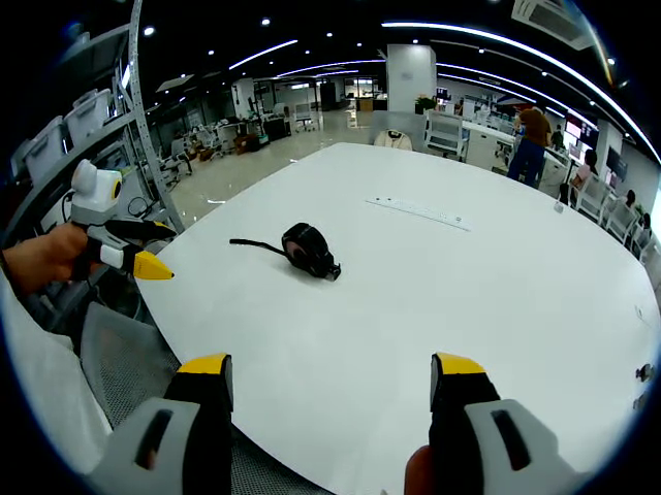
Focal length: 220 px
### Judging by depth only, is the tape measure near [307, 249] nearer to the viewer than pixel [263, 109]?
yes

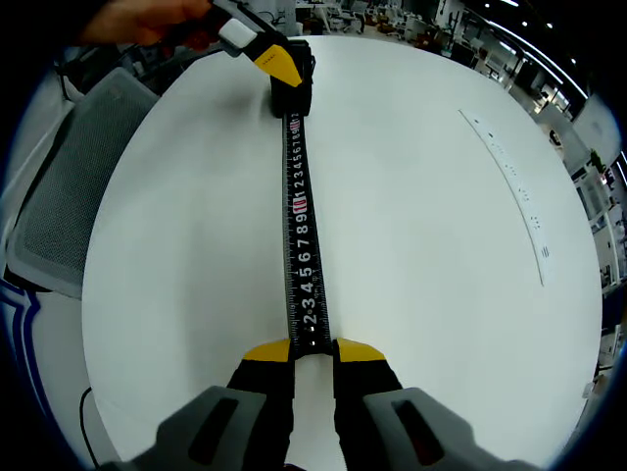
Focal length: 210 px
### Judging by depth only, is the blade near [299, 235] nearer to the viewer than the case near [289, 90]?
yes

